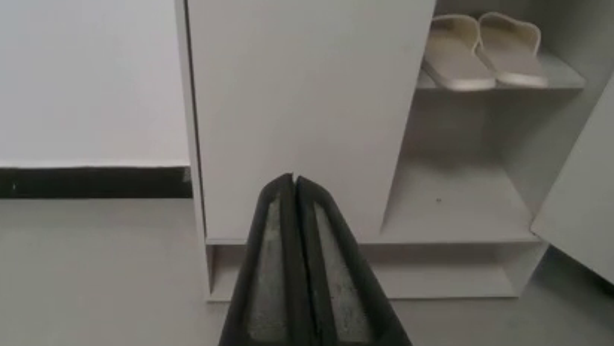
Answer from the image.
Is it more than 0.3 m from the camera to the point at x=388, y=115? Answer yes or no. Yes
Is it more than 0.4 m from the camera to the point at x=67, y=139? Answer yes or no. Yes
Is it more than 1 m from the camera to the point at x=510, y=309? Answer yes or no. No
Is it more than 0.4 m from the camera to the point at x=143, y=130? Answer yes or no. Yes
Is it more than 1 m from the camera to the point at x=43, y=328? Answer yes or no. No
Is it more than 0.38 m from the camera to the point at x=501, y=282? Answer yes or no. Yes
